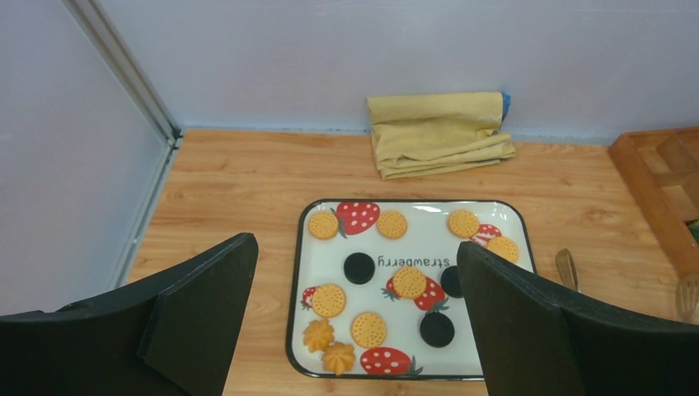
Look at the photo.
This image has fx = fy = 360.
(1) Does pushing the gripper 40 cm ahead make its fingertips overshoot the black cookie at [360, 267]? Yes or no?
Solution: yes
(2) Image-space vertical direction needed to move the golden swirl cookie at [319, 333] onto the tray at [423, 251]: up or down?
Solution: up
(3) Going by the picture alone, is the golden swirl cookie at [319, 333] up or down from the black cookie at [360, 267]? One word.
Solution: down
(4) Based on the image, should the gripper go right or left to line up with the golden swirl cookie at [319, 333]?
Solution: left
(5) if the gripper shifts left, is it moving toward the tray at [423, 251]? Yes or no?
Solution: no
